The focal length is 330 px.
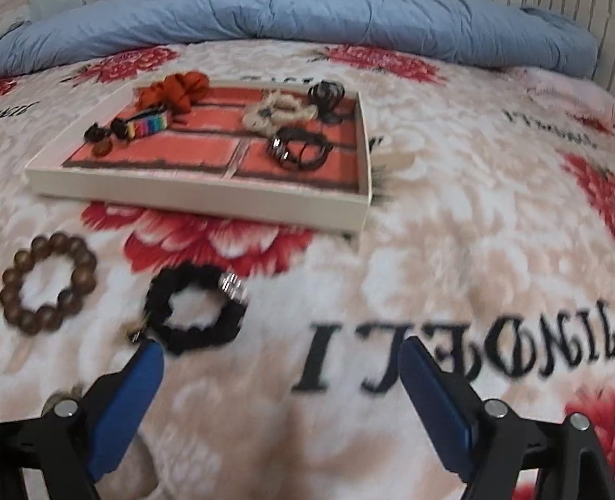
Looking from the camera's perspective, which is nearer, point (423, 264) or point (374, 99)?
point (423, 264)

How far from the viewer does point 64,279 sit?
0.202 meters

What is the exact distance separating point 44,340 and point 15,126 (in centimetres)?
48.9

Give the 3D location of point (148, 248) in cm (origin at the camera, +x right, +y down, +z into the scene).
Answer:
(-11.9, -0.1, 23.1)

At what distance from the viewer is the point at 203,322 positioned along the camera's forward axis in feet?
0.635

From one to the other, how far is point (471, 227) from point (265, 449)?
0.240 meters

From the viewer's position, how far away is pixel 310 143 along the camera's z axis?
0.329m

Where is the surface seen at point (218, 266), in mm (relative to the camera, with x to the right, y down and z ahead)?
(-58, 11, 212)

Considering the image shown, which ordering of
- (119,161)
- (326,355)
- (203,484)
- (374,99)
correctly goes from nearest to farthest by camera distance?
(203,484) < (326,355) < (119,161) < (374,99)

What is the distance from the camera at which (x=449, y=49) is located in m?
0.689

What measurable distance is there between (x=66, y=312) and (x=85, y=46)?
87.4cm

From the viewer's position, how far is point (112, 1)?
27.11 inches

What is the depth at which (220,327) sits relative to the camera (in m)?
0.184

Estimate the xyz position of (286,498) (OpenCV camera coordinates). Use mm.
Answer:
(-7, 115, 123)

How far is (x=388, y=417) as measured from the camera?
0.518 ft

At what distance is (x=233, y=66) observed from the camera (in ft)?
1.761

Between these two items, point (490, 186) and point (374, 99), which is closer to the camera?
point (490, 186)

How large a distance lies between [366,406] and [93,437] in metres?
0.139

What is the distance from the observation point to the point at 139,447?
13.3cm

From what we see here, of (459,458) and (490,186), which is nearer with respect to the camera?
(459,458)

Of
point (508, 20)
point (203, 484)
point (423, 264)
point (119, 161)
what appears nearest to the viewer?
point (203, 484)

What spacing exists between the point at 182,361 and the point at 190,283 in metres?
0.052

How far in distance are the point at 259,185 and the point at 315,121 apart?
0.641 feet
